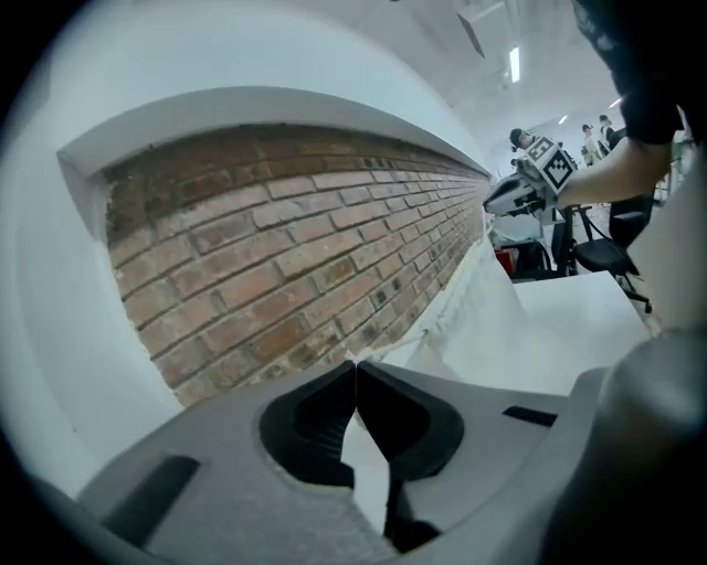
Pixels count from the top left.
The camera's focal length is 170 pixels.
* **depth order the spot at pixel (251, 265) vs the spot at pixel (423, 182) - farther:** the spot at pixel (423, 182)
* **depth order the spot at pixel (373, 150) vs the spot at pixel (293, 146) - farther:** the spot at pixel (373, 150)
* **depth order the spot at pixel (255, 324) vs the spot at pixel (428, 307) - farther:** the spot at pixel (428, 307)
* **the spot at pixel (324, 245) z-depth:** 15 inches
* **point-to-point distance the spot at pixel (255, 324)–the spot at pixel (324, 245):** 9 inches
